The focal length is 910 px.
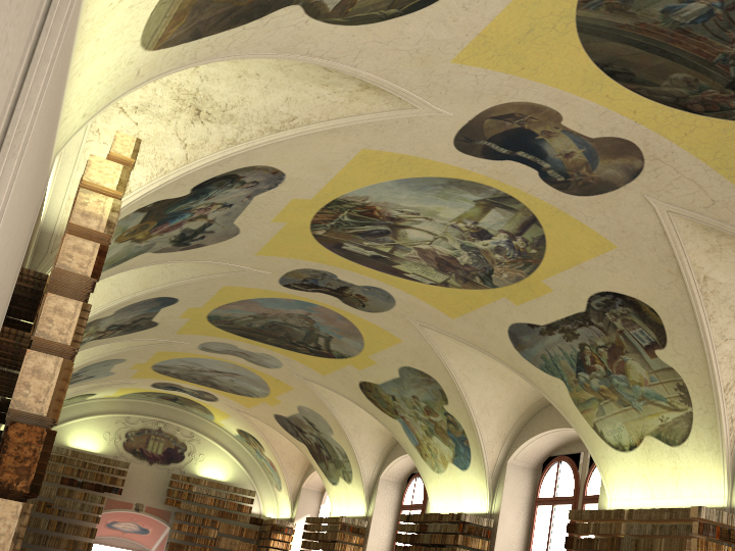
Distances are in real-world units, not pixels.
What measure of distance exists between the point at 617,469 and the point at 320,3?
1197 centimetres

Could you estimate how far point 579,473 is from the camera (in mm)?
20090

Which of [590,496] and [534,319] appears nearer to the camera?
[534,319]

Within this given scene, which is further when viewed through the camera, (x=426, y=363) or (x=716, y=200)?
(x=426, y=363)

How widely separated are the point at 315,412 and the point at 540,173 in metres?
17.4

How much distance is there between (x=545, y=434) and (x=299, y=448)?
44.7 feet

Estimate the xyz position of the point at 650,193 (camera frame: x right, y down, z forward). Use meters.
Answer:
(3.80, -1.10, 12.08)

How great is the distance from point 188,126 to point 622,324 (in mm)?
7979

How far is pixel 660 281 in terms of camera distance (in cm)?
1360

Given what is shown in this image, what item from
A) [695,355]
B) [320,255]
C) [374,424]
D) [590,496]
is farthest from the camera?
[374,424]

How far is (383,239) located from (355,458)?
552 inches

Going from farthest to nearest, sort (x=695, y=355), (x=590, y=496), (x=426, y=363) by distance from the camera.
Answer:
(x=426, y=363), (x=590, y=496), (x=695, y=355)

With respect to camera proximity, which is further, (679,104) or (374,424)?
(374,424)

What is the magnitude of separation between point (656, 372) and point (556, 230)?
339 centimetres

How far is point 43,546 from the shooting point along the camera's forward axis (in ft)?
110

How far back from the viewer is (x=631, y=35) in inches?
367

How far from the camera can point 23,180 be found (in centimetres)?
435

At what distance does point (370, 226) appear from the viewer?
50.2 feet

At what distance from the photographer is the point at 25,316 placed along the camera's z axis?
8.60m

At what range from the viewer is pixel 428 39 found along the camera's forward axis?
9.41 m

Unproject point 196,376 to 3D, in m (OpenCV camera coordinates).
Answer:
(-5.64, 3.33, 30.08)

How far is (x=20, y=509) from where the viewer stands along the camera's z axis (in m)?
6.58

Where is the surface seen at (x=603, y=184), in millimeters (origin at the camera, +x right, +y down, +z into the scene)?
(3217, -1242, 12283)
